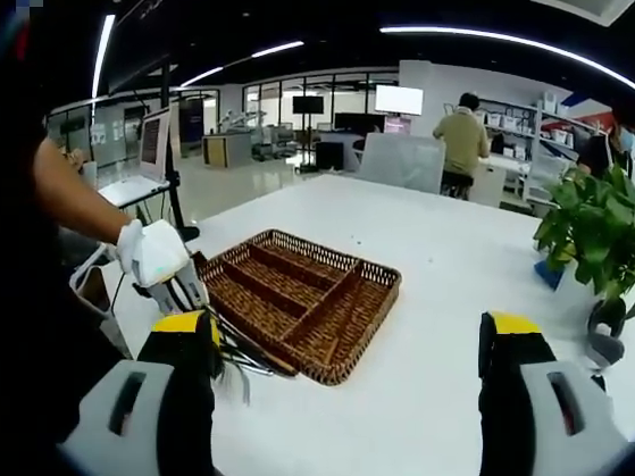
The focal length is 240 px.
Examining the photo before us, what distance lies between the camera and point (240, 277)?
1.564 feet

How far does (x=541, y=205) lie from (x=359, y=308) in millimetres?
2736

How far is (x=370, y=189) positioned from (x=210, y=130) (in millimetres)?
6304

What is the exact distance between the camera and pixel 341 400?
27.1 cm

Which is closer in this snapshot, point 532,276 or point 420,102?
point 532,276

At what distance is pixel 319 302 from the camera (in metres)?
0.39

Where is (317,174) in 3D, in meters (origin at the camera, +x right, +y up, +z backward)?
(-0.008, 1.201, -4.441)

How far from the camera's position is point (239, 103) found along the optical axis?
19.395ft

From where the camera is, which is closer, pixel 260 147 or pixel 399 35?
pixel 399 35

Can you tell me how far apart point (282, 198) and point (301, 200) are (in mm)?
85

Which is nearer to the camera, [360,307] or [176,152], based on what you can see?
[360,307]

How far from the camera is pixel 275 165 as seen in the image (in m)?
5.20

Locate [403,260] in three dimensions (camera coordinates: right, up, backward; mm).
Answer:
(211, -59, -564)

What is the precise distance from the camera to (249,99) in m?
6.00

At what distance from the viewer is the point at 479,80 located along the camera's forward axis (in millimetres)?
3587

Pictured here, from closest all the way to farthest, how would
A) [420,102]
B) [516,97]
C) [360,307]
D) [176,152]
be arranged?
1. [360,307]
2. [420,102]
3. [516,97]
4. [176,152]

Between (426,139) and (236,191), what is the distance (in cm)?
316.8

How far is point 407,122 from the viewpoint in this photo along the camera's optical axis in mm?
2929

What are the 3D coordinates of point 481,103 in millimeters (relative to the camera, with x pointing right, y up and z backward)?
(3633, 2953, -3840)

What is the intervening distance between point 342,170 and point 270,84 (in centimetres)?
356.6

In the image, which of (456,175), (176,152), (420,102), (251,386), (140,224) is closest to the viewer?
(140,224)

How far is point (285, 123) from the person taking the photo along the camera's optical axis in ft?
18.99

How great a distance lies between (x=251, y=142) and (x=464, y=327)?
18.841 ft
